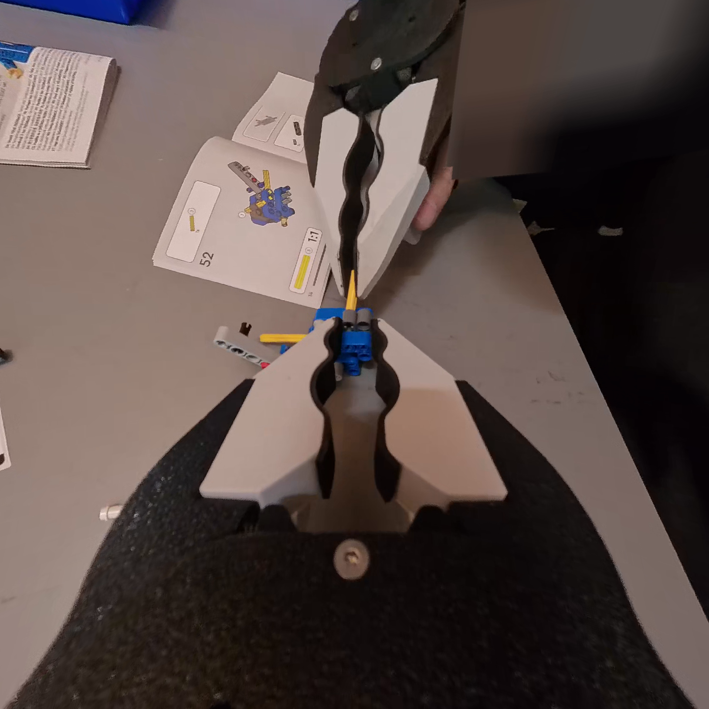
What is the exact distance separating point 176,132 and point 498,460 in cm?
31.2

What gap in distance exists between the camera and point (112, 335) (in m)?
0.159

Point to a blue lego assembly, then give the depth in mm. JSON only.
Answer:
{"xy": [355, 347], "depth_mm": 147}

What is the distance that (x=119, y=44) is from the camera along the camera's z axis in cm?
27.0

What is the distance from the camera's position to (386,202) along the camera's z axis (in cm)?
13.8

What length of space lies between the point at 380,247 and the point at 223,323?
3.93 inches

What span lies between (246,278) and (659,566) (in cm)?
28.1

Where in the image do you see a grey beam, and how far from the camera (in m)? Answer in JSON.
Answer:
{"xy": [237, 347], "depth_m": 0.140}

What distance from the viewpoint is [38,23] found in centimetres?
26.3

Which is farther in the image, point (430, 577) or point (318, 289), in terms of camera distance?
point (318, 289)

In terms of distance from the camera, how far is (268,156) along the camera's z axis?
8.39 inches

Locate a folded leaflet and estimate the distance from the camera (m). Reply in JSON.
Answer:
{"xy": [53, 111], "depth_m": 0.213}

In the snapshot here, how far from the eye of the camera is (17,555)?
116 mm

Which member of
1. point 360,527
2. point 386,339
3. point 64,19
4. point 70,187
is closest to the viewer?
point 386,339

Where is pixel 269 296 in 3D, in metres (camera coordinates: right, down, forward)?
(-0.054, -0.037, 0.186)

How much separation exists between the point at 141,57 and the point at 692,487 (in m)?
0.523

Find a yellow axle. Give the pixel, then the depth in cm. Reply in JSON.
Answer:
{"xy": [282, 338], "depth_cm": 16.5}

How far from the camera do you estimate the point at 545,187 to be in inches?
10.64

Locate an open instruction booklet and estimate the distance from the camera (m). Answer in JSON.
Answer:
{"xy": [237, 222], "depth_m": 0.192}

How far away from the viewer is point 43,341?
5.94 inches

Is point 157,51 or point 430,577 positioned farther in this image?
point 157,51

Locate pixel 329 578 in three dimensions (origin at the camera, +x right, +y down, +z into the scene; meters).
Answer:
(-0.004, 0.036, 0.048)
